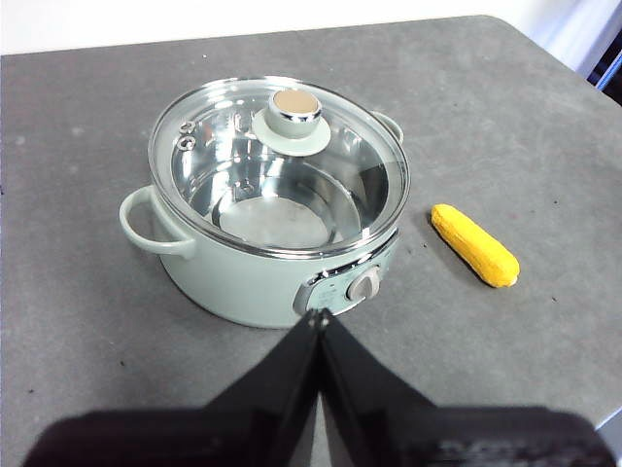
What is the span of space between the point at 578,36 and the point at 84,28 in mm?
1358

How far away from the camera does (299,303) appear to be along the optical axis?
38.2cm

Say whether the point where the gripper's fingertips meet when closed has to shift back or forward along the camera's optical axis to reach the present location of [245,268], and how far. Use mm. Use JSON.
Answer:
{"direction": "forward", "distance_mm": 217}

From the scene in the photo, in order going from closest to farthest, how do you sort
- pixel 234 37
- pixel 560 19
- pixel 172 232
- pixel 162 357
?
pixel 172 232
pixel 162 357
pixel 234 37
pixel 560 19

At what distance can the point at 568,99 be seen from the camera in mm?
859

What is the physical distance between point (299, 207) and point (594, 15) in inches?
51.06

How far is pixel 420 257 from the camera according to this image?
1.788 feet

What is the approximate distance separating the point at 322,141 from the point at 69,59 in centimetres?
51.3

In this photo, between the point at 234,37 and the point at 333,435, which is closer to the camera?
the point at 333,435

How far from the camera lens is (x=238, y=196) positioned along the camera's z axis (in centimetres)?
50.1

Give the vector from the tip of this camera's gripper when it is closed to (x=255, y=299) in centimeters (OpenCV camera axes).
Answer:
(-5.4, 2.9, 24.7)

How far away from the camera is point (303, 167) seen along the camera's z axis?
20.07 inches

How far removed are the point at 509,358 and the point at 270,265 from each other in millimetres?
297

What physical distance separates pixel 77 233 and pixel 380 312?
13.44 inches

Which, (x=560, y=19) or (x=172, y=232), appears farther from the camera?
(x=560, y=19)

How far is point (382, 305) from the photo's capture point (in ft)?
1.61

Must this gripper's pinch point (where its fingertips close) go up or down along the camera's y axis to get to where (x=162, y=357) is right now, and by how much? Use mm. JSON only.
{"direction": "down", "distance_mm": 89}

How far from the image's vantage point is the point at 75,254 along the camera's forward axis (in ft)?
1.53

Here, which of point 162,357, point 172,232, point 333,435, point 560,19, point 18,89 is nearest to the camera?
point 333,435

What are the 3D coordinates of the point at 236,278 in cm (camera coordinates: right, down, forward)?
(-6.7, 3.7, 36.2)

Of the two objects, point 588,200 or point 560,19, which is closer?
point 588,200

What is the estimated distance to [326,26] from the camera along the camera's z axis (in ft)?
2.93

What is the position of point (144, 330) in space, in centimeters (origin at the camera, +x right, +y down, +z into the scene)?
(-16.7, 9.3, 42.7)

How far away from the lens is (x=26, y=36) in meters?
0.65

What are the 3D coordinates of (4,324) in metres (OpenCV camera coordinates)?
(-0.289, 0.083, 0.407)

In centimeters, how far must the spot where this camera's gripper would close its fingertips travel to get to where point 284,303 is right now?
25.4

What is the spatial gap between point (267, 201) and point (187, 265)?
16.2cm
